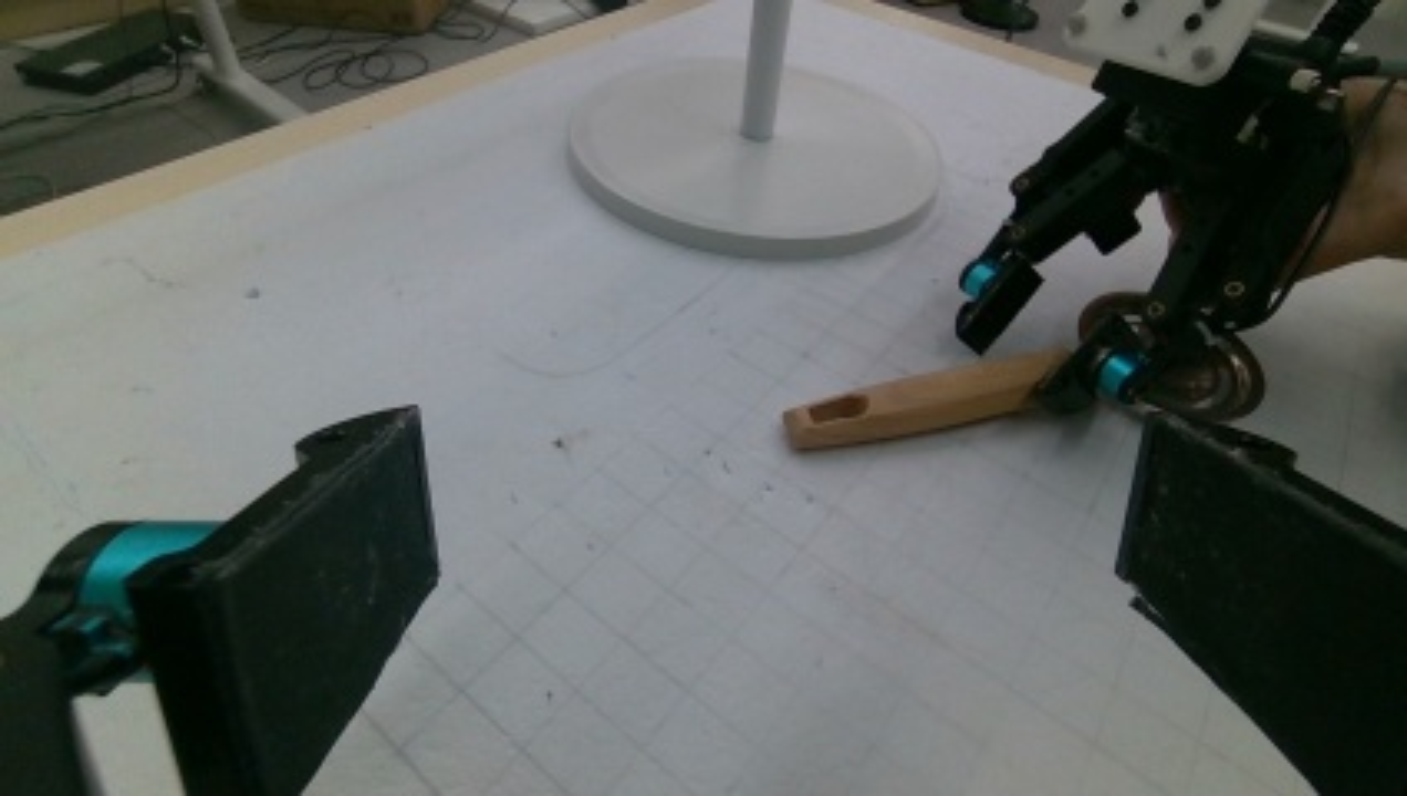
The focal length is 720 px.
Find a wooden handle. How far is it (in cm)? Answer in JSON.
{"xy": [930, 402], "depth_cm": 26.2}
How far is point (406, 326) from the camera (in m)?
0.291
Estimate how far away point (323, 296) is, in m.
0.300
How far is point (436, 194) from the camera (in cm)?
35.9
